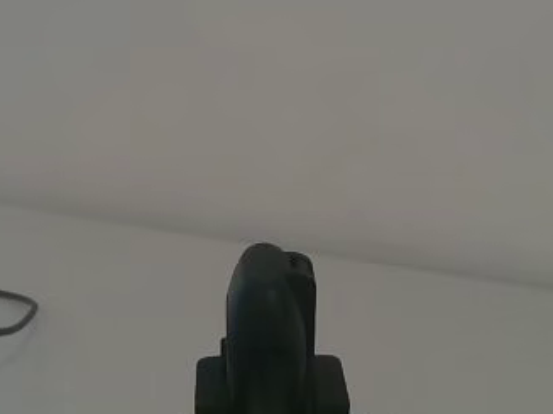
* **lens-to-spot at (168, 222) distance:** 677 mm
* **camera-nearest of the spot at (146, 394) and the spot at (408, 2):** The spot at (146, 394)
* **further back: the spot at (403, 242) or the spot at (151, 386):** The spot at (403, 242)
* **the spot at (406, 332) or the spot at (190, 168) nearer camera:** The spot at (406, 332)
